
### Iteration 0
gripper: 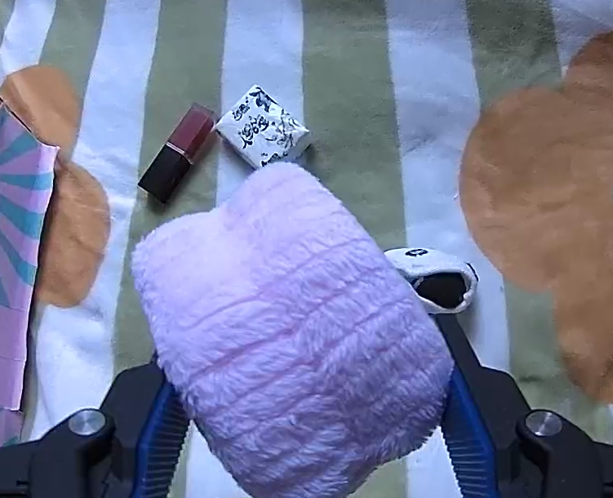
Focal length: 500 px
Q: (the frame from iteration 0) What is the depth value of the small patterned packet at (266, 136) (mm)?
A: approximately 342 mm
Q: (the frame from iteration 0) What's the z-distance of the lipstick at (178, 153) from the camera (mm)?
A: approximately 355 mm

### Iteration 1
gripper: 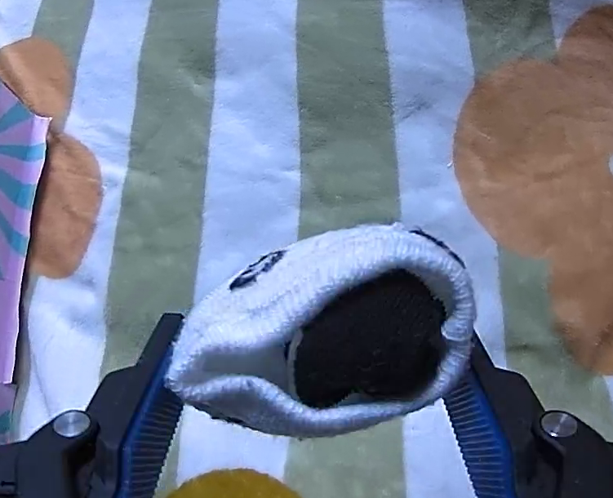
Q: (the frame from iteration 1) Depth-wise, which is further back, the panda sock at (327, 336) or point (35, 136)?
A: point (35, 136)
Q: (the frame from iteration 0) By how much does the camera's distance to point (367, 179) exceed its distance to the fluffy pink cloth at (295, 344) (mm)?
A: approximately 254 mm
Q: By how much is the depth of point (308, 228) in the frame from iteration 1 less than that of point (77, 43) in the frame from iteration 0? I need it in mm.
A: 76 mm
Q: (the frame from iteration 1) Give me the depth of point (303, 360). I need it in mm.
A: approximately 87 mm
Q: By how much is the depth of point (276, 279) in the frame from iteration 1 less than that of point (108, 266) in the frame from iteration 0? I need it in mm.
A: 259 mm
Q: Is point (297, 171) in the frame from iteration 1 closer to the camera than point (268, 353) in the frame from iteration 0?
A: nope
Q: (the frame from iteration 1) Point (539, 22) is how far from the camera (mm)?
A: approximately 321 mm
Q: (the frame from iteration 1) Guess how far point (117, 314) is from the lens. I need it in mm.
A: approximately 335 mm
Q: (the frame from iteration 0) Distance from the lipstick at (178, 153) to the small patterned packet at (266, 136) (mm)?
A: approximately 68 mm
